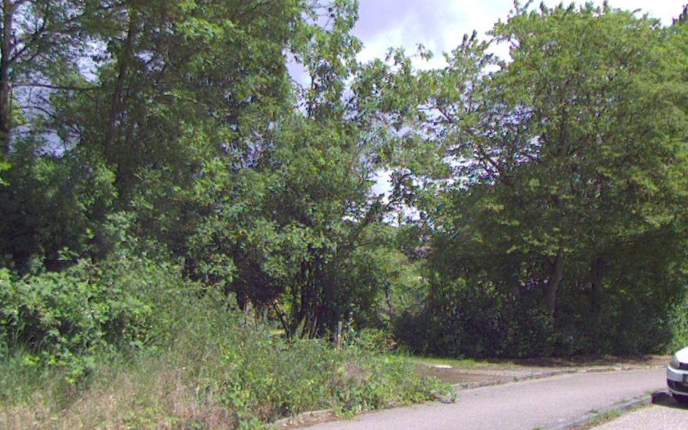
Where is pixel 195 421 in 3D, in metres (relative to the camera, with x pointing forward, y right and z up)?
(8.45, -1.65, -2.20)

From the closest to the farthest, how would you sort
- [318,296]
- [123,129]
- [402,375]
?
[402,375] < [123,129] < [318,296]

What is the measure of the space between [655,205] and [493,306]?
5655mm

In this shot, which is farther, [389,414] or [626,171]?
[626,171]

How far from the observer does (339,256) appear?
2560 cm

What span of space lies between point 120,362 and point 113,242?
277 cm

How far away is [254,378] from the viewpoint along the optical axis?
9.39m

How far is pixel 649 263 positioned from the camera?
32.1 m

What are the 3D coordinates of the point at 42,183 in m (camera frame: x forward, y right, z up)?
(11.15, -4.39, 0.44)

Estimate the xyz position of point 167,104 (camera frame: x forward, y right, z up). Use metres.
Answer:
(13.58, -3.08, 1.82)

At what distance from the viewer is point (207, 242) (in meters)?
17.6

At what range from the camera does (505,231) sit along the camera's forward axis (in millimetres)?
24582

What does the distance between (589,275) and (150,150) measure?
19.4m

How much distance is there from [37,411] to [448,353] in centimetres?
1806

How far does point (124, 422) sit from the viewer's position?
809 cm

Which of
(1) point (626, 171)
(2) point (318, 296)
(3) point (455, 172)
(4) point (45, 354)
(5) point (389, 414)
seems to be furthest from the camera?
(3) point (455, 172)

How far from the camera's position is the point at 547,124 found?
25499 millimetres

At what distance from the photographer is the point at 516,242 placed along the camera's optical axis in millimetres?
25052

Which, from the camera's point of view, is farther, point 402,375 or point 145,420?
point 402,375

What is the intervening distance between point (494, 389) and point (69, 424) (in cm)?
679

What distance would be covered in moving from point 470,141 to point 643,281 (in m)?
13.8

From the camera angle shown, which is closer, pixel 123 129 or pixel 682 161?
pixel 123 129

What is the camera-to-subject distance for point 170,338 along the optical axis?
30.4ft
